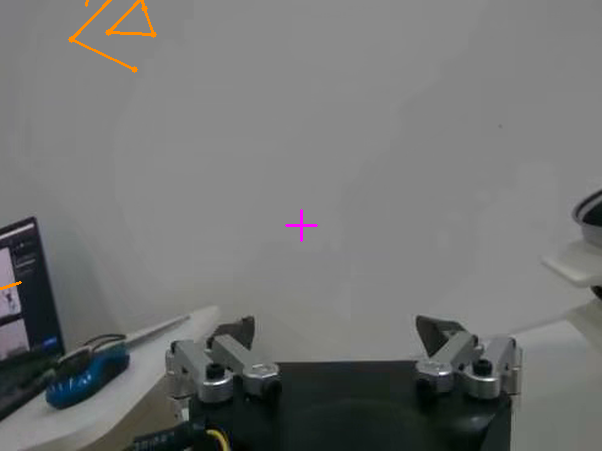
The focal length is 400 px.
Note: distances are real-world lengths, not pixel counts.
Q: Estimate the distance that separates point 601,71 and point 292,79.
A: Approximately 465 millimetres.
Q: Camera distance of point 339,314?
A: 701 millimetres from the camera.
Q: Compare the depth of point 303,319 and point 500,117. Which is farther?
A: Point 303,319, I'd say.
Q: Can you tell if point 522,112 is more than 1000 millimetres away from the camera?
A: No
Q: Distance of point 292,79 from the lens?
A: I'd estimate 660 millimetres.
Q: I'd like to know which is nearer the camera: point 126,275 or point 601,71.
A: It looks like point 601,71 is nearer.
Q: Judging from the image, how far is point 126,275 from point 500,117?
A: roughly 707 millimetres
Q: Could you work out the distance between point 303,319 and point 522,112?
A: Best guess: 490 millimetres.
